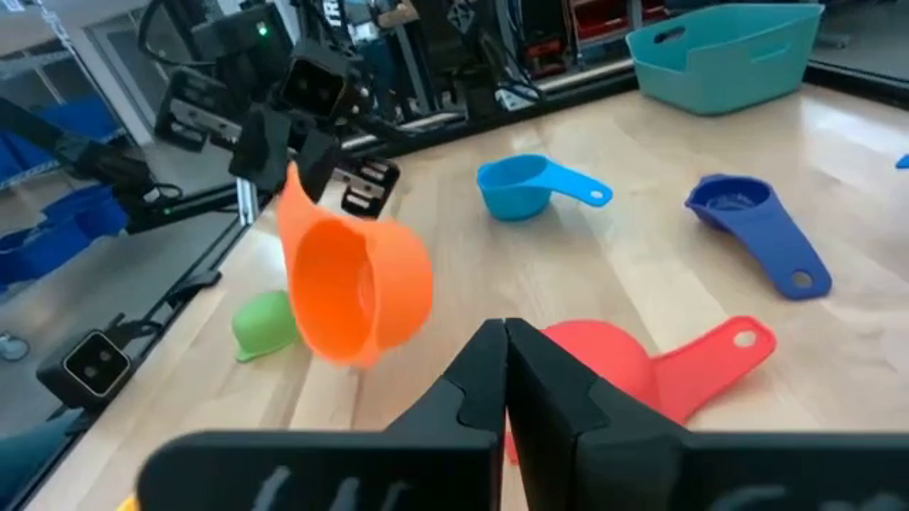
Seen from the wrist camera, the blue measuring cup at column 519, row 179 is offset from the fingertips by 4.8 cm right.
Along where the gripper points, the separation between its tips and the blue measuring cup at column 519, row 179 is 34.8 cm.
With respect to the gripper tips, the lateral displacement of the blue handle at column 560, row 179 is 7.8 cm right.
Counting only the direction the gripper points, the blue handle at column 560, row 179 is ahead of the jaw tips by 30.0 cm.
